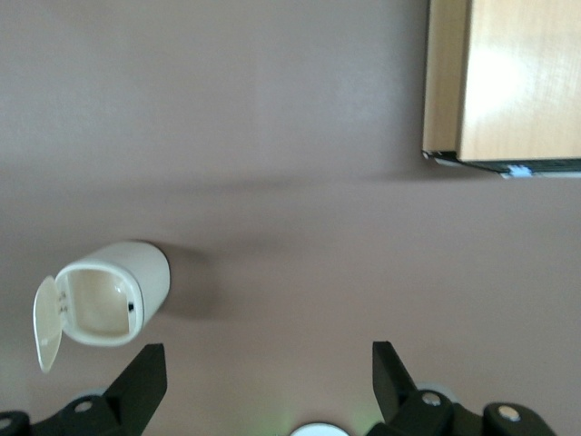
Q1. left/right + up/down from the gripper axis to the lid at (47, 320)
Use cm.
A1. It's 32.0 cm left and 12.0 cm down in the gripper's frame.

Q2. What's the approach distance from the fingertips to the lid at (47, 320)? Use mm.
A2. Looks like 291 mm.

